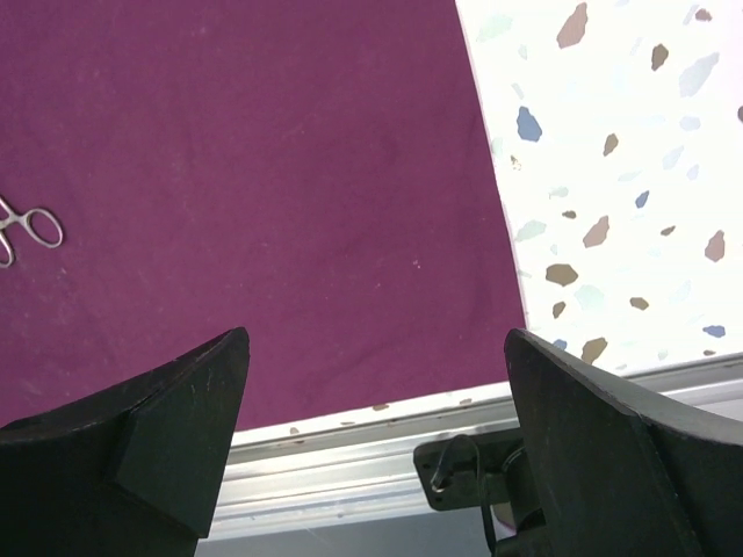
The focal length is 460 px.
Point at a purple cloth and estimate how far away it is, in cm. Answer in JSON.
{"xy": [269, 167], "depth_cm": 28.5}
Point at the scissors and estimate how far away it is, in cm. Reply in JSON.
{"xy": [24, 219], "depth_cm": 31.2}
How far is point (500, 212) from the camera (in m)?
0.286
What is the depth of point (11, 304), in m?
0.346
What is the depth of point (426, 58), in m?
0.252
